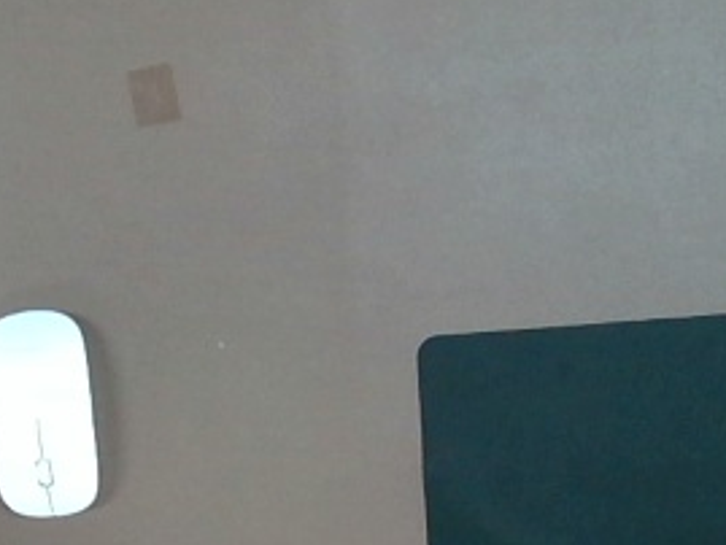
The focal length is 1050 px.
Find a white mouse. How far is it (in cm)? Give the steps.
Position in the image: (33, 376)
Opposite edges: (27, 311), (49, 517)
Size in the image = √((49 - 27)² + (517 - 311)²) = 207 px
Actual size ≈ 11.4 cm
Distance = focal length · actual size / size in the image = 1050 · 11.4 / 207 = 57.8 cm
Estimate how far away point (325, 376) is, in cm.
57.2
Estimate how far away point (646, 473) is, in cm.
57.8
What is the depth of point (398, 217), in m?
0.559
